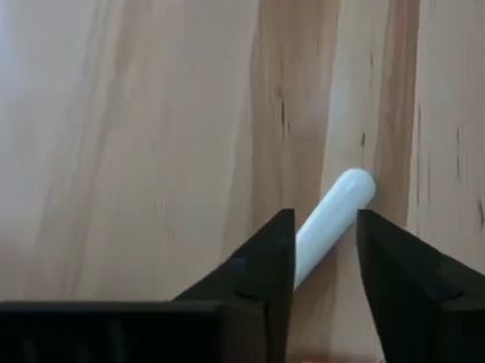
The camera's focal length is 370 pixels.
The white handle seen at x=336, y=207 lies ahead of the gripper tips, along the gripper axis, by 5.7 cm.
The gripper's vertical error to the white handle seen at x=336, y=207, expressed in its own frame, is 2.3 cm down.
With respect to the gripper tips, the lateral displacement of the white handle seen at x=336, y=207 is 0.8 cm right.
